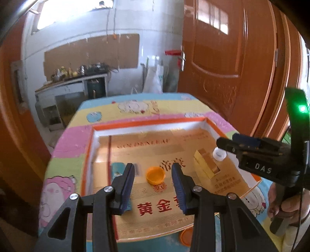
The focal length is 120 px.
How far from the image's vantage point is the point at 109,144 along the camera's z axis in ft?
0.81

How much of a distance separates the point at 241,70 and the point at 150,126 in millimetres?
594

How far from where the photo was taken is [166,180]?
185 mm

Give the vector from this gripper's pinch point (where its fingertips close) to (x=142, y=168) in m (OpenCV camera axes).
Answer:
(-0.020, 0.023, 0.070)

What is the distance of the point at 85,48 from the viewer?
4.352 ft

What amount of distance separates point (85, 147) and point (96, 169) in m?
0.08

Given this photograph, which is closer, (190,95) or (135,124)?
(135,124)

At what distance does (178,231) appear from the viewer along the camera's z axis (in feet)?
0.36

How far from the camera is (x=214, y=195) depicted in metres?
0.07

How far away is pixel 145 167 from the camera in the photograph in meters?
0.20

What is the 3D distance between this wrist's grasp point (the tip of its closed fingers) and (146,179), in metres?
0.07

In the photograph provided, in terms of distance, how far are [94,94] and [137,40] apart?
1.18 m

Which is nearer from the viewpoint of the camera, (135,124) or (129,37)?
(135,124)

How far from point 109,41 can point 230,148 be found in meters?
2.18

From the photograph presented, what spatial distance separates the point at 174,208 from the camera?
148 millimetres

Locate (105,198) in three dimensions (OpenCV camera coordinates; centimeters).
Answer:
(-3.2, 4.1, 6.6)

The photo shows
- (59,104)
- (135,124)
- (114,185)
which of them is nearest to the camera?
(114,185)

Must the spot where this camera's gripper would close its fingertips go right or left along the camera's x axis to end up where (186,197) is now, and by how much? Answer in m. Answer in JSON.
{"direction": "right", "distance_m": 0.023}

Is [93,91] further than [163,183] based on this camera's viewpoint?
Yes

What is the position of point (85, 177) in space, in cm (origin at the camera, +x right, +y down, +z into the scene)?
(-10.6, 6.4, 15.3)

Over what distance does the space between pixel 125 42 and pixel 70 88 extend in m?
1.17

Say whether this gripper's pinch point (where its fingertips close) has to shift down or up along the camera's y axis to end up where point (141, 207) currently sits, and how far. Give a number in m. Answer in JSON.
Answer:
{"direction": "down", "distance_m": 0.068}

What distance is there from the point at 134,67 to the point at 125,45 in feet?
1.49

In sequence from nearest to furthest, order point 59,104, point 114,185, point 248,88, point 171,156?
1. point 114,185
2. point 171,156
3. point 248,88
4. point 59,104

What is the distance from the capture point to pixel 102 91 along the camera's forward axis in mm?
1525

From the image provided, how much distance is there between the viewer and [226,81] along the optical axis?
1.841ft

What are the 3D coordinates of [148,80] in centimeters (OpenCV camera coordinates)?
(-7.6, -75.9, 151.2)
